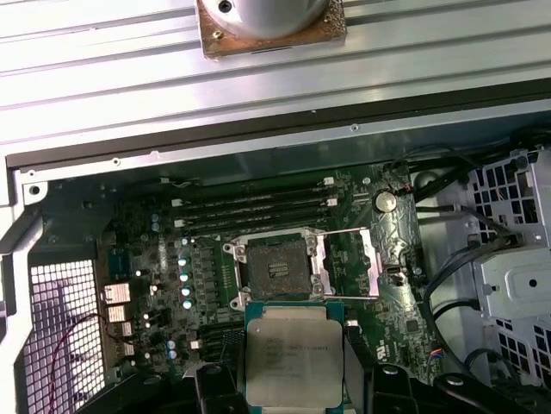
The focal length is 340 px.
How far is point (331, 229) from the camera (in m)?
0.337
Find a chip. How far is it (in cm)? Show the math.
Location: (278, 269)
Edges: (248, 274), (308, 266)
Span in the image = √((308 − 248)² + (274 − 266)²) = 61 px
Real span ≈ 5.9 cm
Depth = focal length × real span ÷ span in the image = 340 × 5.9 ÷ 61 = 32.9 cm
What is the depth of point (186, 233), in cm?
33.6
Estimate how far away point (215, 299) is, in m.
0.333
